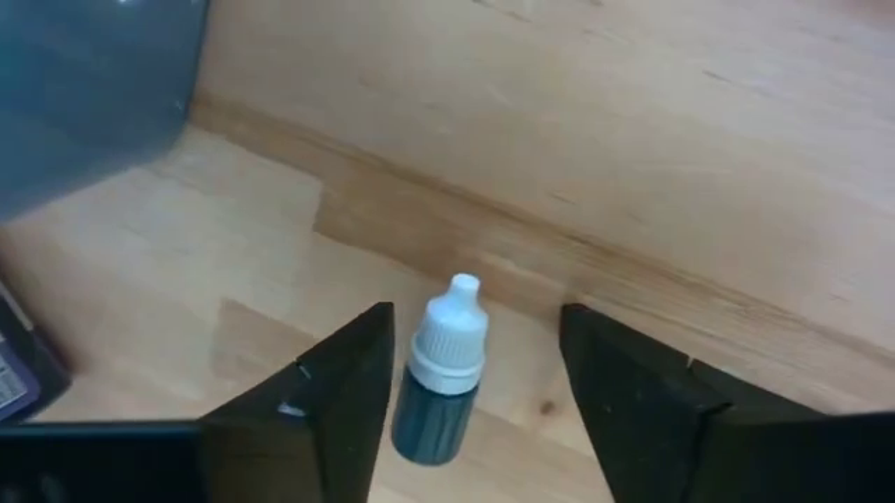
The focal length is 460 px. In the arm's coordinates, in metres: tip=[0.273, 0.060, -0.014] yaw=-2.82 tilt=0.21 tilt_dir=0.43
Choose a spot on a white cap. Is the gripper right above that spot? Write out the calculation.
White cap: pixel (441, 370)
Going straight down, the gripper lands at: (490, 329)
Error right in the picture ≈ -0.009 m
Error up in the picture ≈ 0.000 m
Picture right, in the arm's axes = (cos(yaw), sin(yaw)) = (cos(-2.82), sin(-2.82)) = (-0.949, -0.316)
Picture up, in the arm's axes = (-sin(yaw), cos(yaw)) = (0.316, -0.949)
Move = error right · picture right + error up · picture up = -0.009 · (-0.949, -0.316) + 0.000 · (0.316, -0.949) = (0.009, 0.003) m
New position = tip + move = (0.273, 0.060) + (0.009, 0.003) = (0.282, 0.063) m
Length of the move = √(0.009² + 0.003²) = 0.009 m
Lined up (within 0.02 m)? 0.009 < 0.02, so yes
